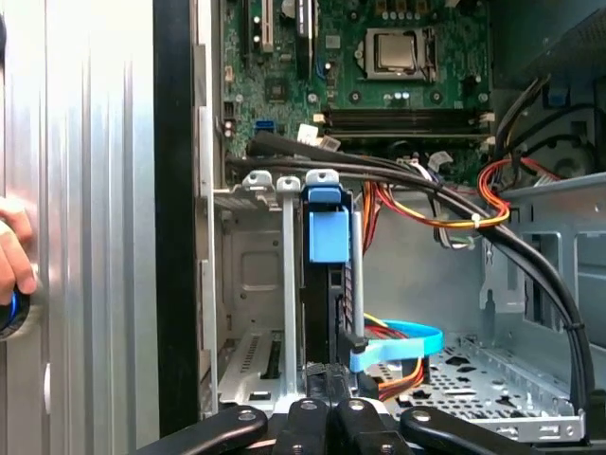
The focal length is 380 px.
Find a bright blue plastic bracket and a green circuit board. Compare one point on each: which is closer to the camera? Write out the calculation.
Bright blue plastic bracket: pixel (426, 341), depth: about 17.3 cm
Green circuit board: pixel (263, 89), depth: about 33.7 cm
Comparison: 17.3 < 33.7
Closer to the camera: bright blue plastic bracket
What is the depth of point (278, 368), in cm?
24.5
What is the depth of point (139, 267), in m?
0.350
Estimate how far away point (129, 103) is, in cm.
35.2
